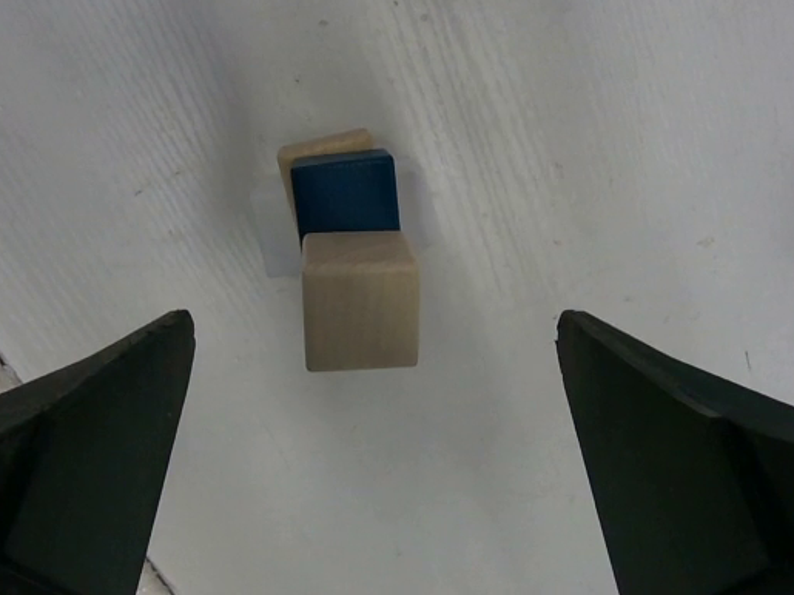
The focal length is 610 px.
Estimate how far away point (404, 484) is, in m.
0.26
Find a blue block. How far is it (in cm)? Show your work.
Location: (344, 190)
Opposite edges: (295, 198), (394, 189)
Span in pixels = √((394 − 295)² + (198 − 189)²) = 99 px
True span ≈ 2.8 cm
Depth = focal length × true span / span in pixels = 610 × 2.8 / 99 = 17.3 cm
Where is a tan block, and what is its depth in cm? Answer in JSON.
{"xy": [358, 139], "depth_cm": 19.3}
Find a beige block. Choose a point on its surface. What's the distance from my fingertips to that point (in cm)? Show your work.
Where the fingertips would meet: pixel (379, 310), depth ≈ 14.9 cm
Beige block: pixel (361, 285), depth ≈ 14.7 cm
Ahead = object depth − fingertip depth = 14.7 − 14.9 = -0.2 cm
Right of the fingertips ≈ -0.4 cm
Down from the fingertips ≈ -0.6 cm
Distance = √(ahead² + right² + down²) = √((-0.2)² + (-0.4)² + (-0.6)²) = 0.7 cm
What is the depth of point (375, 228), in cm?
17.5
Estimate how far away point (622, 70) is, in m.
0.21
